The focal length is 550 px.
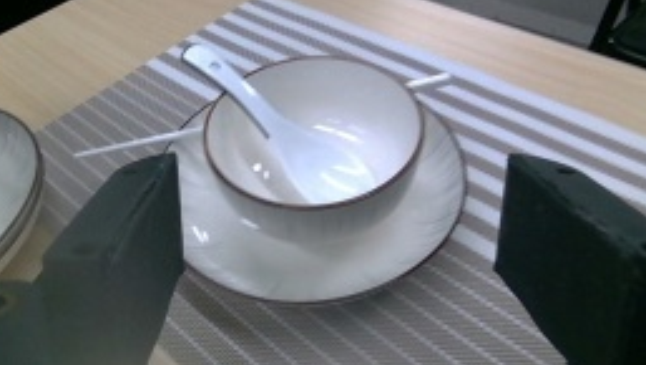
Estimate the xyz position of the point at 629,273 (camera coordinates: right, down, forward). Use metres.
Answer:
(0.037, 0.011, 0.069)

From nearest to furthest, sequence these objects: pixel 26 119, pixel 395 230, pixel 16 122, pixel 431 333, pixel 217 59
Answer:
1. pixel 431 333
2. pixel 217 59
3. pixel 395 230
4. pixel 16 122
5. pixel 26 119

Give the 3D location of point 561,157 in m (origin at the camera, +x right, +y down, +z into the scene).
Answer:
(0.154, -0.017, 0.361)

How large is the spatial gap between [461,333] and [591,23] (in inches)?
62.72

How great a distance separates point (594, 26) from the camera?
1.594m

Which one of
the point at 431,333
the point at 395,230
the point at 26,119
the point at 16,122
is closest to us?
the point at 431,333

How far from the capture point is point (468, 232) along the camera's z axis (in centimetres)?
32.3

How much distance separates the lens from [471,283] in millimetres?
301

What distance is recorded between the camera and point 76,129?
1.319 ft

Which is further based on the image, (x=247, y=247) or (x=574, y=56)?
(x=574, y=56)

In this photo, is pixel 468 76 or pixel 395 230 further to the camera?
pixel 468 76

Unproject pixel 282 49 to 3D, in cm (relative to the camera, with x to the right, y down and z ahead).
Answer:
(-3.5, -11.4, 46.0)

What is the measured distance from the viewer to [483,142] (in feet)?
1.227

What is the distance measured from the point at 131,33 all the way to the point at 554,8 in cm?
152.7

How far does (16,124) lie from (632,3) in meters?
0.968

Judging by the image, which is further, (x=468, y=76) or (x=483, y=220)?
(x=468, y=76)

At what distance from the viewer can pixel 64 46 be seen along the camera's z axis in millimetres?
483

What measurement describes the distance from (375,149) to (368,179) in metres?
0.020

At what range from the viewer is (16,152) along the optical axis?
1.144 feet

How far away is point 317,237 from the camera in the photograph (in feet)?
0.872

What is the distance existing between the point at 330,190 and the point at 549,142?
0.165 m

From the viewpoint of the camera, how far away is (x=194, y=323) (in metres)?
0.291

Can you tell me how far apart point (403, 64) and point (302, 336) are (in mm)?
242
